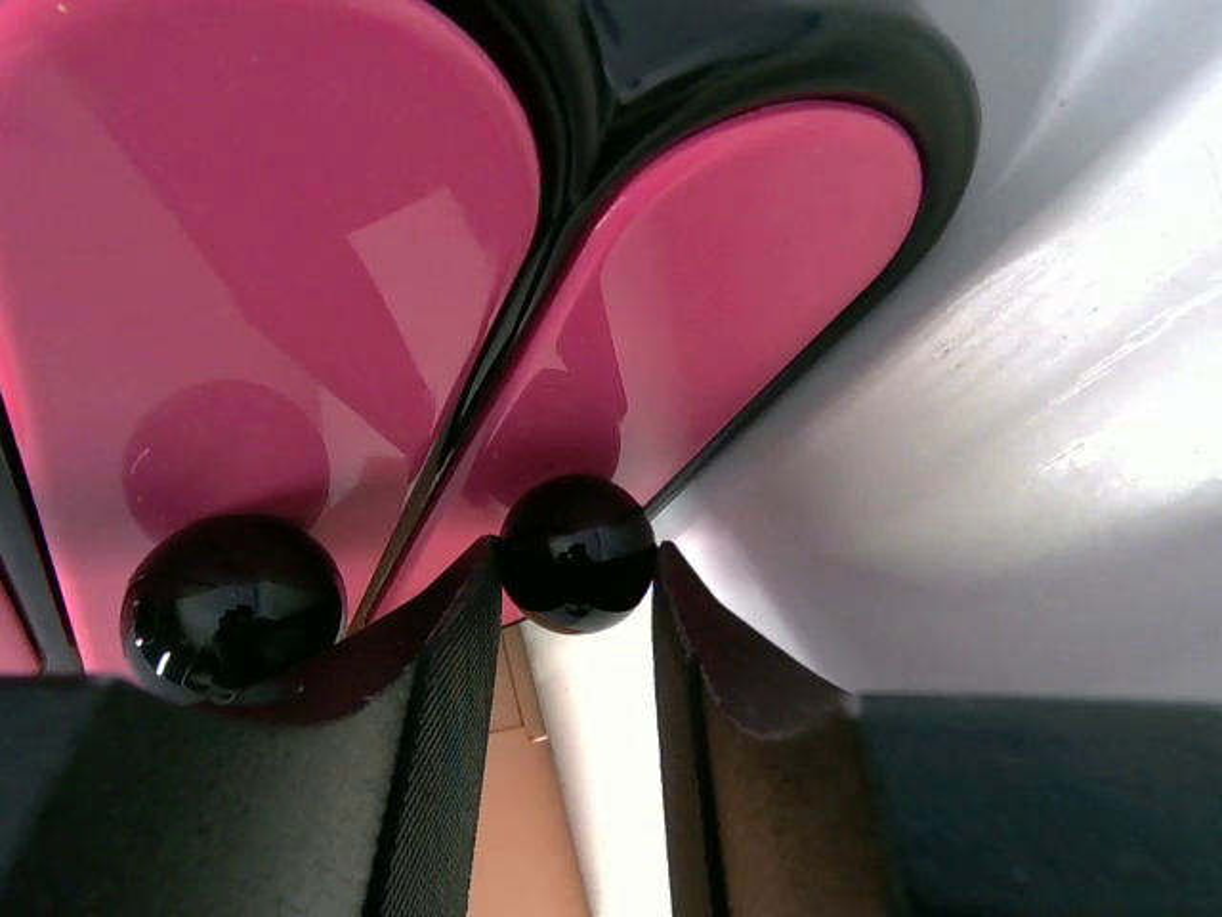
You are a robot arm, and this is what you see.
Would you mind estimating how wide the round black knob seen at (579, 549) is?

Approximately 1.1 inches

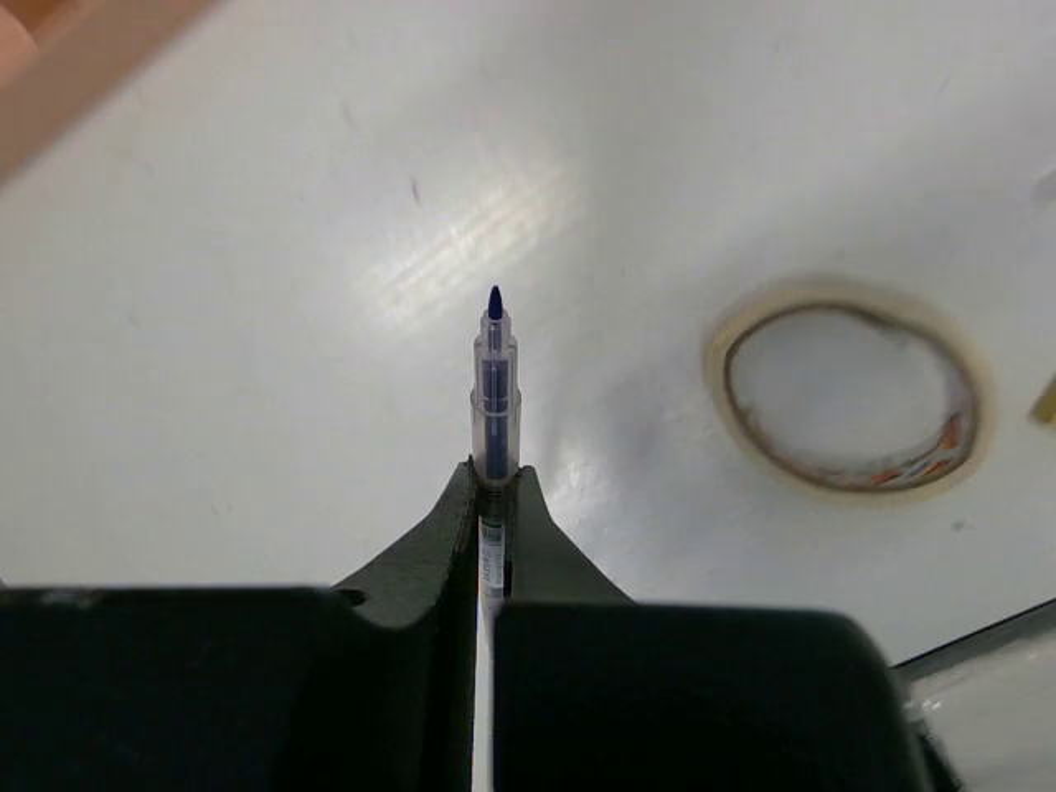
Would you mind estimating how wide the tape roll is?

Approximately 4.3 inches

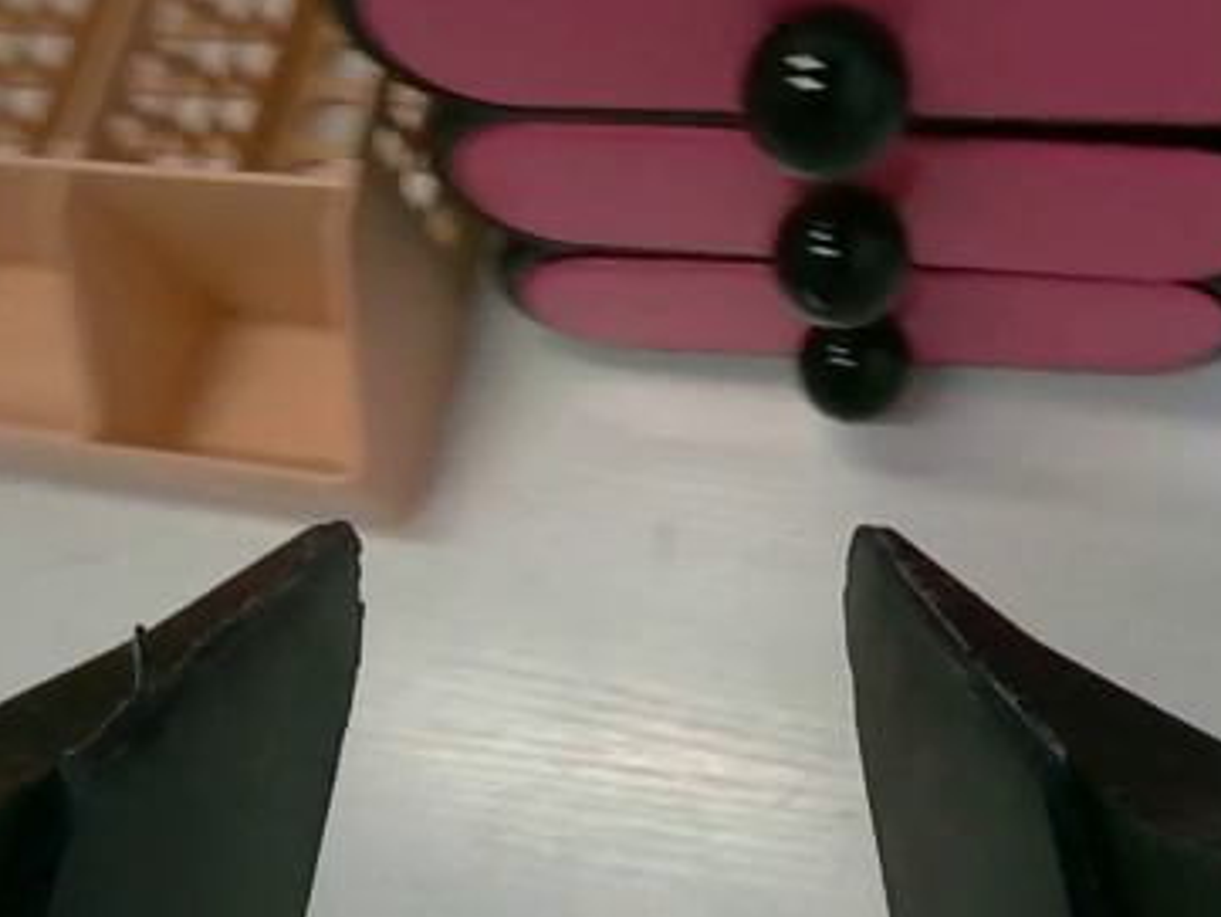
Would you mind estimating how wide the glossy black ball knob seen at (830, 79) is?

Approximately 1.1 inches

